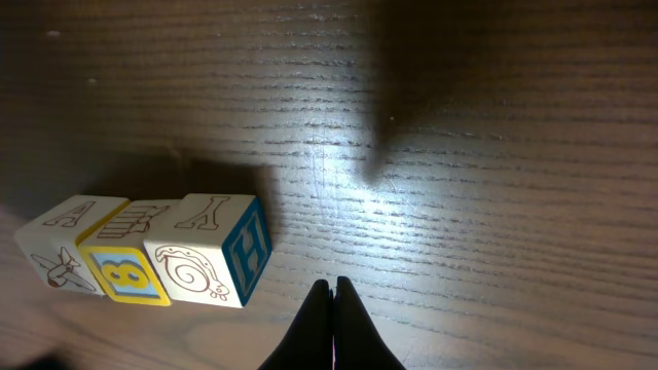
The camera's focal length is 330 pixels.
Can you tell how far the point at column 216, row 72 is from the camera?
Around 10.9 centimeters
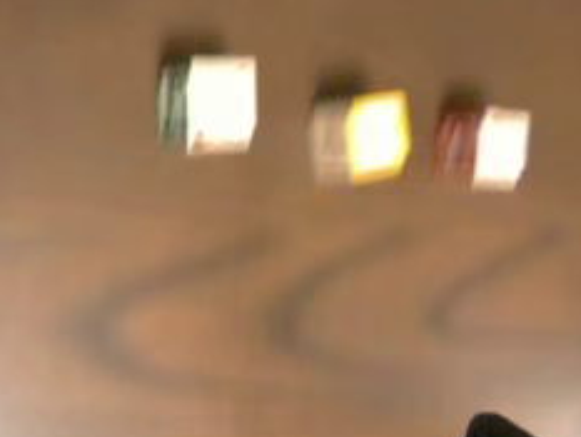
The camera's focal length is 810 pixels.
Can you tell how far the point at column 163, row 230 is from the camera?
Around 35.3 centimeters
